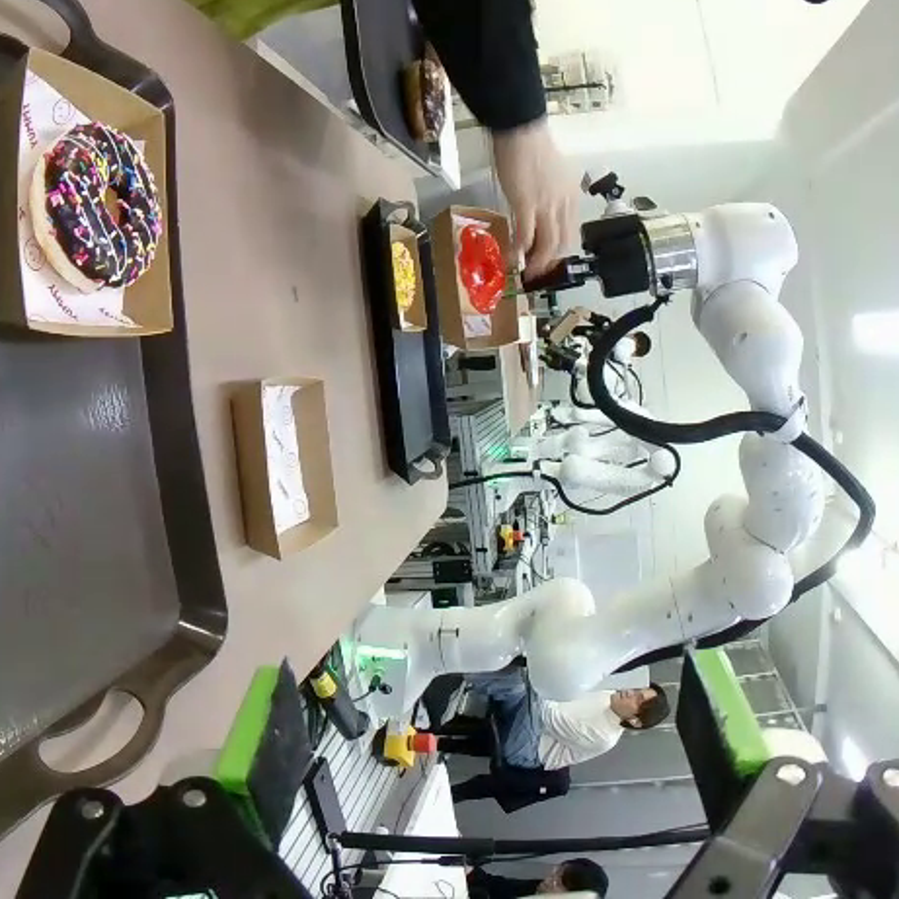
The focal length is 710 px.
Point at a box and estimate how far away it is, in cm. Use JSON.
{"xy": [258, 449], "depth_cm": 52.3}
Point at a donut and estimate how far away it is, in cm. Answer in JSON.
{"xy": [98, 246], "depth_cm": 31.4}
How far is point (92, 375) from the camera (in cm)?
36.2
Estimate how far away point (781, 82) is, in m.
3.764
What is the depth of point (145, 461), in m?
0.408
